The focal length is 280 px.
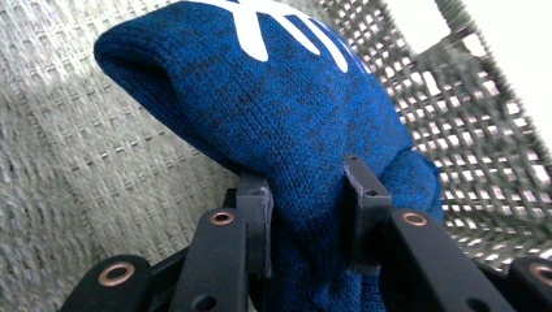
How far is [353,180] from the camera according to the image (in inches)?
3.33

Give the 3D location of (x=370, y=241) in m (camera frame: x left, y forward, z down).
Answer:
(-0.026, 0.079, 0.024)

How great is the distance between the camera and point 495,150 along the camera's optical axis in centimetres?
18.0

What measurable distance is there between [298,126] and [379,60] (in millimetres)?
181

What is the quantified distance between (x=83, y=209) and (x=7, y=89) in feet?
0.307

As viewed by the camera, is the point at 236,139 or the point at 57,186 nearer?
the point at 236,139

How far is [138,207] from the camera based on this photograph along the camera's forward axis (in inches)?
8.09

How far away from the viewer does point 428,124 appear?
220mm

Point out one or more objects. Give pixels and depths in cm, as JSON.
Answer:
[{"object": "cloth", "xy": [280, 117], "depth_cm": 8.4}]

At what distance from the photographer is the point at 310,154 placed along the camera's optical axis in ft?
0.280

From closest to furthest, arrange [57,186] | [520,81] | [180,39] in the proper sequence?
1. [180,39]
2. [57,186]
3. [520,81]

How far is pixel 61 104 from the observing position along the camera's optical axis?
203 millimetres

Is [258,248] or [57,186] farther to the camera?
[57,186]

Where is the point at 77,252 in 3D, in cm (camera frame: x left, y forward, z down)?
(12.2, 17.1, 5.9)

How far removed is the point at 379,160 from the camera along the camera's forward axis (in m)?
0.135

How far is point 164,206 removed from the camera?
0.210 meters

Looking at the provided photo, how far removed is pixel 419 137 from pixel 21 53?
0.311 m

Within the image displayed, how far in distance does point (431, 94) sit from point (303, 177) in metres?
0.167
